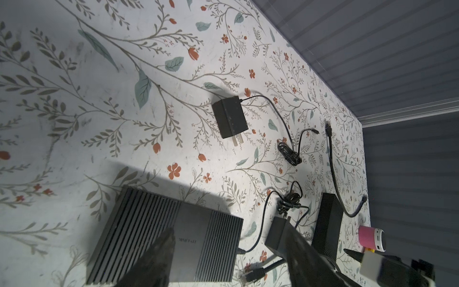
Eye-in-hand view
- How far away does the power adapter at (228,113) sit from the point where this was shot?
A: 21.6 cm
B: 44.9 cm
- A
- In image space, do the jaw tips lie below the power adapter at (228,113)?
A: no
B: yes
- B
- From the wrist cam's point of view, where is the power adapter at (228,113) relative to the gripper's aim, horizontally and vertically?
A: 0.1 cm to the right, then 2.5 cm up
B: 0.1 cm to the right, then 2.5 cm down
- A
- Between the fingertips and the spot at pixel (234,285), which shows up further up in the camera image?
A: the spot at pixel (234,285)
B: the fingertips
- B
